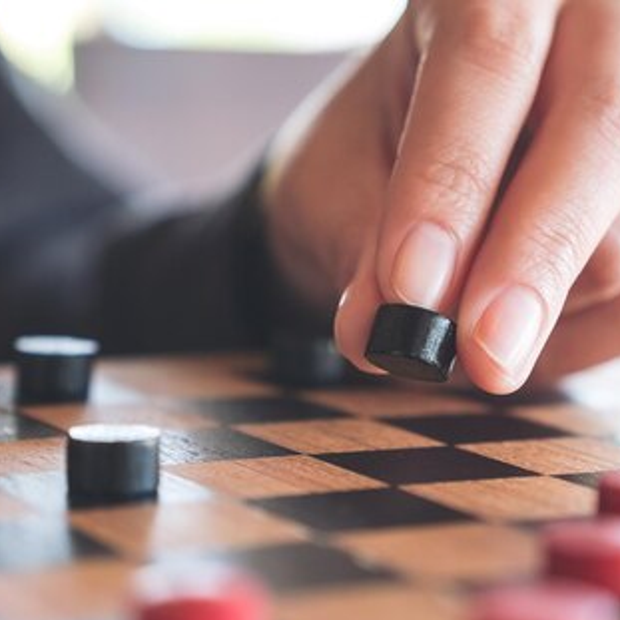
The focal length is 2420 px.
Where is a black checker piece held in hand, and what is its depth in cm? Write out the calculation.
Pixel: (413, 343)
Edge pixels: (371, 327), (455, 359)
Size in the image = sqrt((455 - 371)^2 + (359 - 327)^2) = 90 px
True size: about 1.2 cm
Distance from the camera = focal length * true size / size in the image = 2420 * 1.2 / 90 = 32.3 cm
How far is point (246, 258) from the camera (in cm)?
49.2
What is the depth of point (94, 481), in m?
0.305
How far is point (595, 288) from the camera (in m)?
0.397
